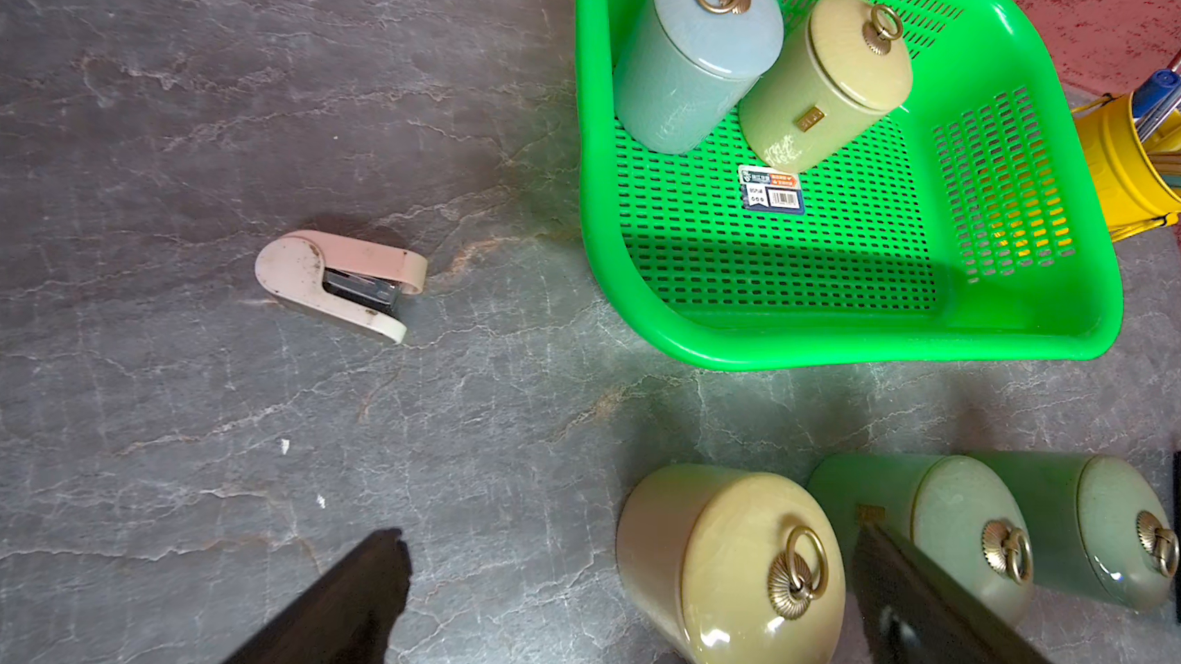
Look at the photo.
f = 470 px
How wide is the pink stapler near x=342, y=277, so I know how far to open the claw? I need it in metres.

0.036 m

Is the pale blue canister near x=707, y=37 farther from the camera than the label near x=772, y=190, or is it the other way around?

the label

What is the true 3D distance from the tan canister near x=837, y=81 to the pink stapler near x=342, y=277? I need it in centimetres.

28.6 cm

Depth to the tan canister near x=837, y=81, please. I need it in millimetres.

276 mm

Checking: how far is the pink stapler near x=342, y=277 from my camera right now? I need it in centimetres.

22.1 cm

